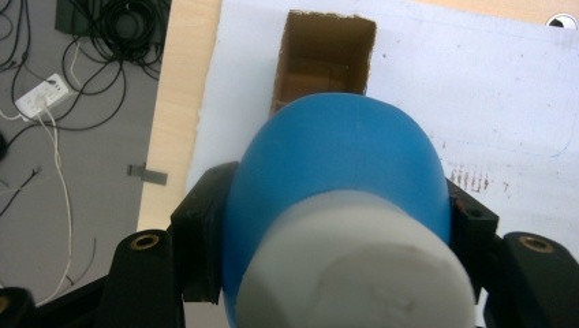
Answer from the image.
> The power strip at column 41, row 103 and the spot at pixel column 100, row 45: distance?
approximately 13.2 inches
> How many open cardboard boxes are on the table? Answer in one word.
One
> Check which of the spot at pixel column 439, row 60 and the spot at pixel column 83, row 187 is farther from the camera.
the spot at pixel column 83, row 187
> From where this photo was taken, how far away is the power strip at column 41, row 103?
approximately 46.2 inches
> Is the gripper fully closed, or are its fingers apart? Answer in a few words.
Open, around an object
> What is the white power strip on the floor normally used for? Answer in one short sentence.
It is used to plug several electrical devices into one outlet.
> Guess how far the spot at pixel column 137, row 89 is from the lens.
approximately 45.5 inches
